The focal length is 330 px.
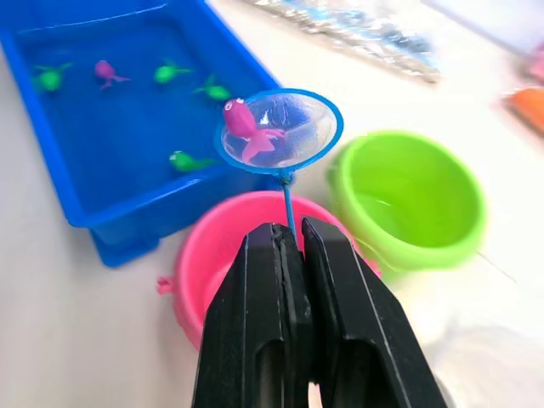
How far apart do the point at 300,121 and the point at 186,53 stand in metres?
0.26

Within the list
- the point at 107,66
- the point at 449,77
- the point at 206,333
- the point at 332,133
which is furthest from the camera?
the point at 449,77

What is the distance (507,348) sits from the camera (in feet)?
0.90

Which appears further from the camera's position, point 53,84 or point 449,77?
point 449,77

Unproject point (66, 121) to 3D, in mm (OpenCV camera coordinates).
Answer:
(-194, -74, 309)

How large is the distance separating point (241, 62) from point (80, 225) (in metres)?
0.20

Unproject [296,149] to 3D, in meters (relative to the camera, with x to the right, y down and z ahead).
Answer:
(0.013, -0.027, 0.178)

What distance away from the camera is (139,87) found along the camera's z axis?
344mm

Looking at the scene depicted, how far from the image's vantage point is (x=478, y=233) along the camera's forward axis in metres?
0.23

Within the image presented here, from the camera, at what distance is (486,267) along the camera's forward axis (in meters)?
0.32

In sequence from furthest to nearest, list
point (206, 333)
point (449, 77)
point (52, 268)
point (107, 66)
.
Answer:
point (449, 77) → point (107, 66) → point (52, 268) → point (206, 333)

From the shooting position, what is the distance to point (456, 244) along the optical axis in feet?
0.73

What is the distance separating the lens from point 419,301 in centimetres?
29.0

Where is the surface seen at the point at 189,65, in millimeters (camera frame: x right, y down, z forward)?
(-93, -152, 373)

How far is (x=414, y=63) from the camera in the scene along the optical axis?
1.568ft

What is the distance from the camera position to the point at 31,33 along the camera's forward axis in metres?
0.34

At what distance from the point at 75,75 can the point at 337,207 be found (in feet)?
0.98

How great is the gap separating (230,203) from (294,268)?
159 mm

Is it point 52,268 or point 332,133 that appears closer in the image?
point 332,133

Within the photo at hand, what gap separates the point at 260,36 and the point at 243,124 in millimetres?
314

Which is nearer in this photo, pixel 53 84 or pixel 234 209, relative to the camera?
pixel 234 209

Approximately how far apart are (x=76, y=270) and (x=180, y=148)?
13.5 cm

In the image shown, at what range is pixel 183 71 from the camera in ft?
1.20
